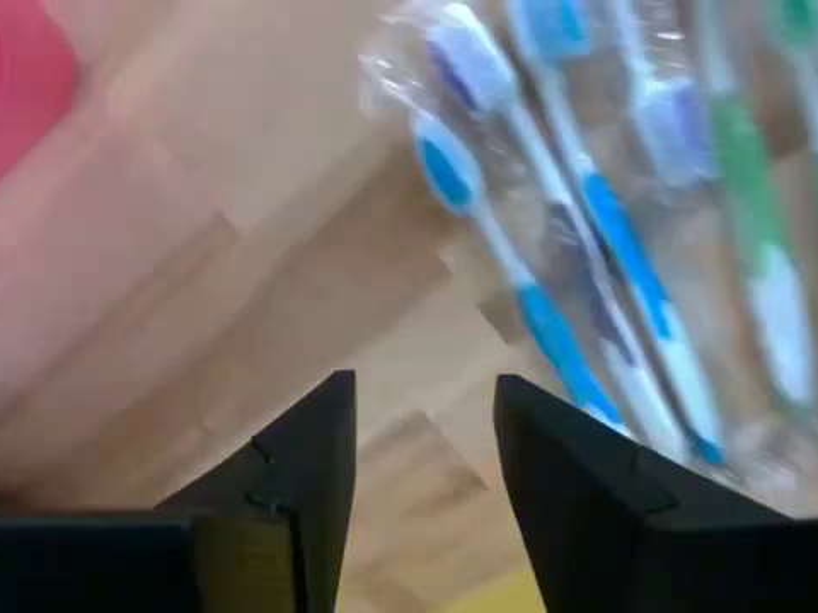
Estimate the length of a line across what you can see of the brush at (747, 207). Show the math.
Actual size ≈ 1.6 cm
Endpoints: (730, 212), (778, 200)
Size in pixels = √((778 − 730)² + (212 − 200)²) = 49 px
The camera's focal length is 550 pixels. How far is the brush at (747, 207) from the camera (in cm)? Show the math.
Depth = focal length × actual size / size in pixels = 550 × 1.6 / 49 = 18.0 cm
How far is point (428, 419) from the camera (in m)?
0.211
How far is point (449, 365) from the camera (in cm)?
20.4
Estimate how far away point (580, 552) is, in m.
0.072
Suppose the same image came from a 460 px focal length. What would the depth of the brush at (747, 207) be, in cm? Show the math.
Depth = focal length × actual size / size in pixels = 460 × 1.6 / 49 = 15.0 cm
